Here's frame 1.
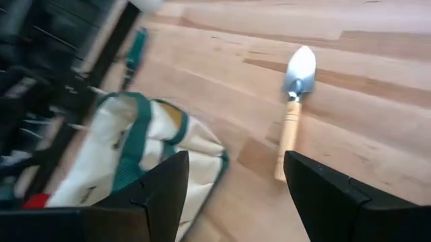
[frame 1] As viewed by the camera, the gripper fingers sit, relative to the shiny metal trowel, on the left.
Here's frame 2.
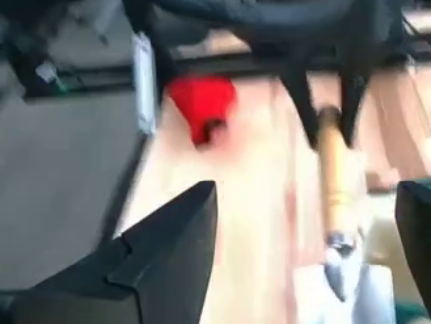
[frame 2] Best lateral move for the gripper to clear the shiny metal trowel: left.
